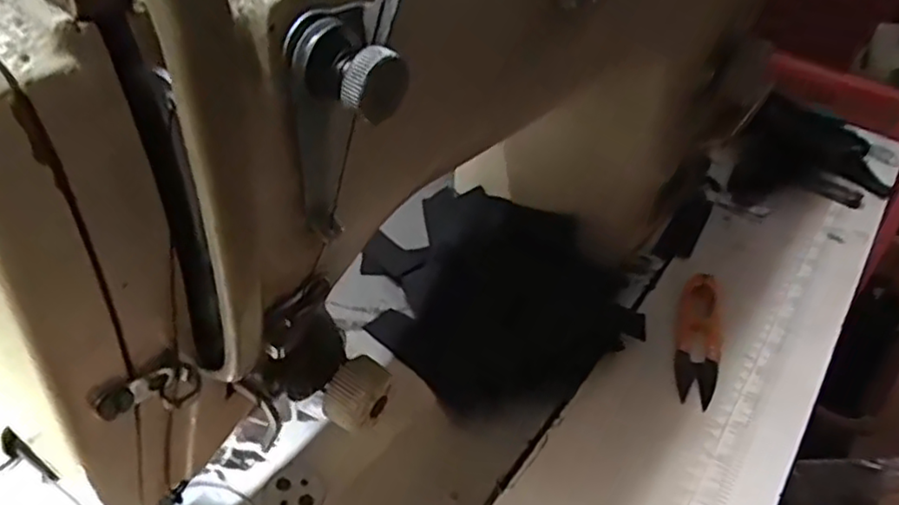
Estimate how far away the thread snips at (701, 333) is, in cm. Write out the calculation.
Edge pixels: (713, 276), (702, 410)
True span: about 8.1 cm
Apparent span = sqrt((713 - 702)^2 + (410 - 276)^2) = 134 px
Focal length: about 670 px
Depth = focal length * true span / apparent span = 670 * 8.1 / 134 = 40.5 cm
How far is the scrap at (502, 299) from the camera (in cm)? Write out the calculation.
Edge pixels: (362, 328), (645, 328)
True span: about 17.2 cm
Apparent span = 645 - 362 = 283 px
Depth = focal length * true span / apparent span = 670 * 17.2 / 283 = 40.7 cm
